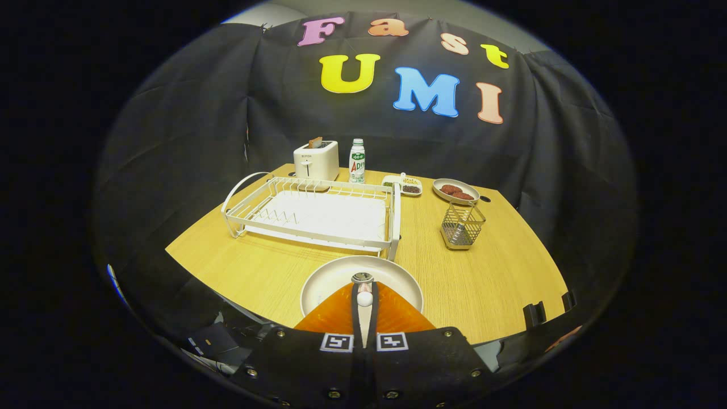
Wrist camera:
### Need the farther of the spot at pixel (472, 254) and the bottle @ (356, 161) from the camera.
That's the bottle @ (356, 161).

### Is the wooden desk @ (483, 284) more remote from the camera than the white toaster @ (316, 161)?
no

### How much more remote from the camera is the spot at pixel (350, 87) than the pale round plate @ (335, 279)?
41.8 cm.

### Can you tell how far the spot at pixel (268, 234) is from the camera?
41.6 cm or so.

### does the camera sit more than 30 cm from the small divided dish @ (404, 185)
yes

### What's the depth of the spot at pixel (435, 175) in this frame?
Depth: 93.0 cm.

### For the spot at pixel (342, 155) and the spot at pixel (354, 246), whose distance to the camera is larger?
I'd go with the spot at pixel (342, 155).

